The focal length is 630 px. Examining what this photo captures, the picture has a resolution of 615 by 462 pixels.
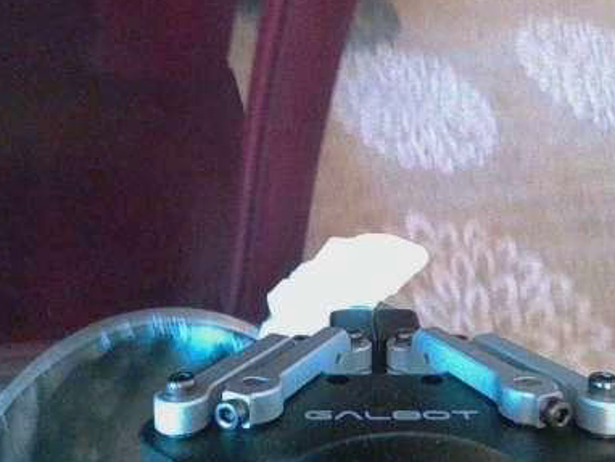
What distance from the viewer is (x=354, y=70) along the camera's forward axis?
112.7 centimetres

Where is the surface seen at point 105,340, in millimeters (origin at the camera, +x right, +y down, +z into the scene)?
(-134, 72, 434)

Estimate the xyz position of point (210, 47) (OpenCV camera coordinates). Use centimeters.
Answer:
(-13.7, -26.0, 87.6)

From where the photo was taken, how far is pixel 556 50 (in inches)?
53.16

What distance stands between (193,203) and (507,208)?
1.648 ft

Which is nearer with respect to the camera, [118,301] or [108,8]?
[118,301]

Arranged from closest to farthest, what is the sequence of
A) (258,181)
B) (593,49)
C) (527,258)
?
(258,181) → (527,258) → (593,49)

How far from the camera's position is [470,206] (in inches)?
38.03

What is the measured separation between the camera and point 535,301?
873 mm

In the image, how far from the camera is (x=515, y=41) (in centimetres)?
133.7

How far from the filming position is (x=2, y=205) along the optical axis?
2.298 ft

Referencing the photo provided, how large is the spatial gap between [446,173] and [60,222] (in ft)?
1.918

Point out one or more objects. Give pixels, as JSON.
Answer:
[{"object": "paper wad", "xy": [343, 272]}]

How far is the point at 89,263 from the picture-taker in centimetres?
68.3

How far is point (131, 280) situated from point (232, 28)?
1.279 ft

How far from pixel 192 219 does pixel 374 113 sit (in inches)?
17.38

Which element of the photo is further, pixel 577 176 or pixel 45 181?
pixel 577 176

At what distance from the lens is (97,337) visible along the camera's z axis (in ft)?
1.409
